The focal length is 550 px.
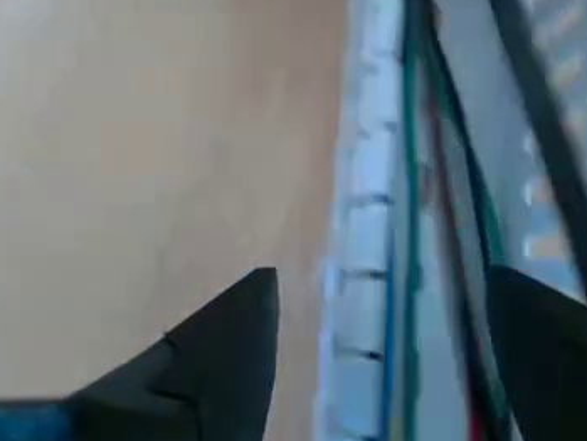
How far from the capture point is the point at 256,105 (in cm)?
14.8

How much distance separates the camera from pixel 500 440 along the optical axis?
0.448 ft

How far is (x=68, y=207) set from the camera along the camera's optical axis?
139mm

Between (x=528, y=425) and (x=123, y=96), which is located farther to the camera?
(x=123, y=96)

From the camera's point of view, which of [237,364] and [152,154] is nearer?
[237,364]

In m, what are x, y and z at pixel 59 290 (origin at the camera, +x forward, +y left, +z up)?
(0.136, 0.056, -0.017)

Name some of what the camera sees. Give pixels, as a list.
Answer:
- channel [369, 159]
- black band [545, 159]

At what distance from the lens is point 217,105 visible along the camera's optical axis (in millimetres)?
147

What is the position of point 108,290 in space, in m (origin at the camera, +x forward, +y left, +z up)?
(0.137, 0.045, -0.017)

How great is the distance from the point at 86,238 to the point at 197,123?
1.57 inches

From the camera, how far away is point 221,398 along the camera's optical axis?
69 mm

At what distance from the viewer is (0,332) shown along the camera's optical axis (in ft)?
0.44

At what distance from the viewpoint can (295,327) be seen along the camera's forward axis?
13.9cm

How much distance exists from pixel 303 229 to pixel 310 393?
4.1 cm

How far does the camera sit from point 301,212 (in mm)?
144

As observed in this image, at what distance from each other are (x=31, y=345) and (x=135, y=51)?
78 mm

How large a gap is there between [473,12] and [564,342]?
0.11 m
